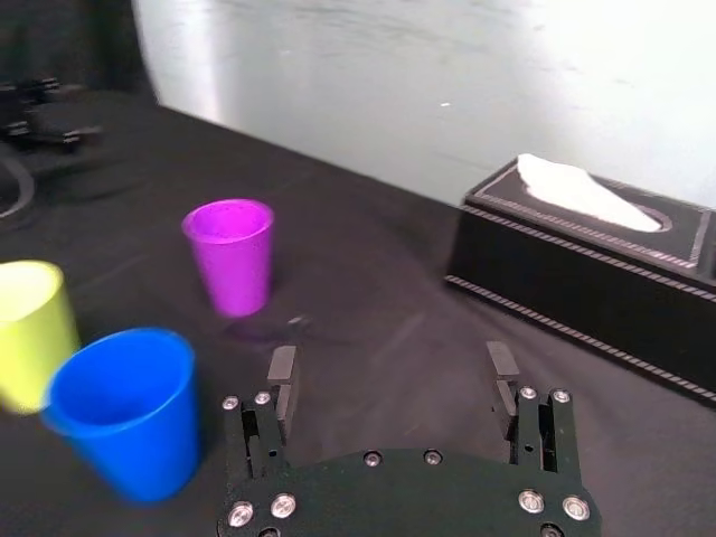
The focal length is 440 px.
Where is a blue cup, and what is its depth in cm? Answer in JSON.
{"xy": [120, 397], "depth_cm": 25.3}
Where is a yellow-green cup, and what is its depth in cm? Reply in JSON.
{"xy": [38, 332], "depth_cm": 25.5}
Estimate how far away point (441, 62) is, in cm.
74.4
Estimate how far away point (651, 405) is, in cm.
31.8
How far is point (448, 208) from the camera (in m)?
0.548
